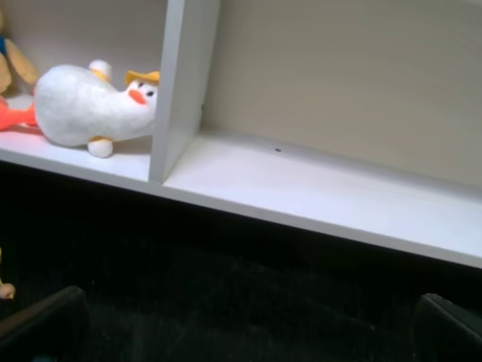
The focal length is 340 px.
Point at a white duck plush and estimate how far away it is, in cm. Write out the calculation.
Location: (87, 114)
Endpoints: (59, 143), (75, 66)
Span in pixels = sqrt((75 - 59)^2 + (143 - 66)^2) = 79 px
Physical span ≈ 7.3 cm
Depth = focal length * physical span / span in pixels = 340 * 7.3 / 79 = 31.4 cm
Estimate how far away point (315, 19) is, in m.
0.41
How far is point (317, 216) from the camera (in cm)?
32.7
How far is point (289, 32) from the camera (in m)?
0.42
